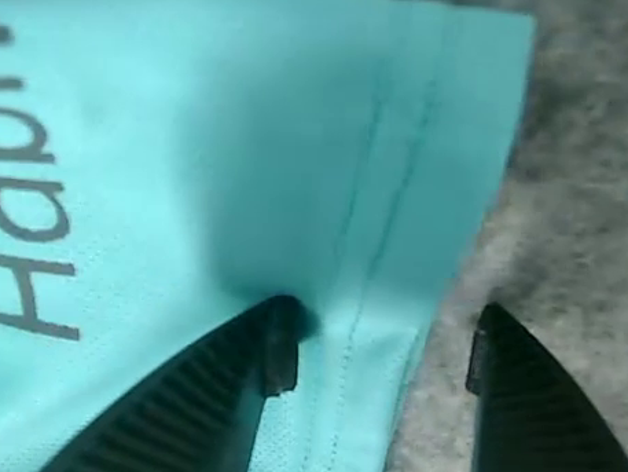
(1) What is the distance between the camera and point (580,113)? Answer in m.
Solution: about 0.096 m
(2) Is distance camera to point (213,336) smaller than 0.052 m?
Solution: no
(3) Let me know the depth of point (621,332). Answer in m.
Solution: about 0.124 m
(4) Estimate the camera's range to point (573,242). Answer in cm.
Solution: about 11.1 cm
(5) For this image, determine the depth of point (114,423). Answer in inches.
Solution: about 3.6 in
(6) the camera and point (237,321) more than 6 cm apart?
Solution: yes
